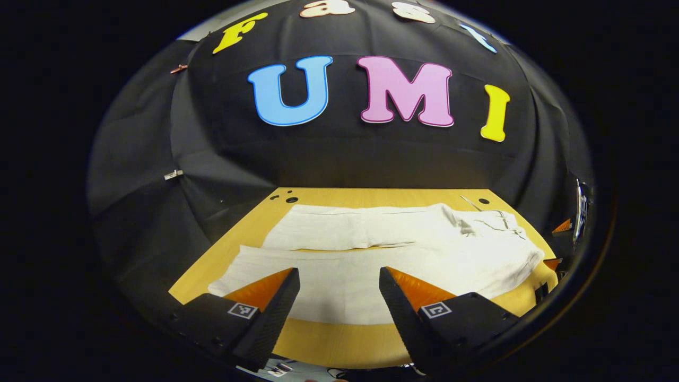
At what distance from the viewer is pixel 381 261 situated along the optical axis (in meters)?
0.350

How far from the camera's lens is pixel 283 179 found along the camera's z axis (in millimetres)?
776

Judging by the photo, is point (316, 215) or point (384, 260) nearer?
point (384, 260)

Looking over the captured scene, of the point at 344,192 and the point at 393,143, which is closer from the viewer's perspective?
the point at 393,143

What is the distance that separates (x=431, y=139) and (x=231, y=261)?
78.8 cm

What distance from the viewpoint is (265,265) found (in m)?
0.352

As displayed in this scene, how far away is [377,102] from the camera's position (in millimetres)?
479

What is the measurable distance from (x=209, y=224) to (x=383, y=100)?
1.019 meters

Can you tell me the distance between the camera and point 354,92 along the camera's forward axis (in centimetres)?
47.2

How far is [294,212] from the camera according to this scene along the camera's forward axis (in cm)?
60.3

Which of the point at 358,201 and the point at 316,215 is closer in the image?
the point at 316,215

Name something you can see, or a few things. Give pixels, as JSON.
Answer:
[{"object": "waist", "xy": [504, 223]}, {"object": "wooden table", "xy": [339, 339]}]

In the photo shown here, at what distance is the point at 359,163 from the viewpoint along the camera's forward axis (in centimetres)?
65.8

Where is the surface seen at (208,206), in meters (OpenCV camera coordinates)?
(-0.683, 0.072, 0.694)

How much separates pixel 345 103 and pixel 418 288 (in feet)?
1.945

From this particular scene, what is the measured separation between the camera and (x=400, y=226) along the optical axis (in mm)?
473

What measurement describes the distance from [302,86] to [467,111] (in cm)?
61.8

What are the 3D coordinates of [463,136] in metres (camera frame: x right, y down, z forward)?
(0.485, -0.258, 0.493)
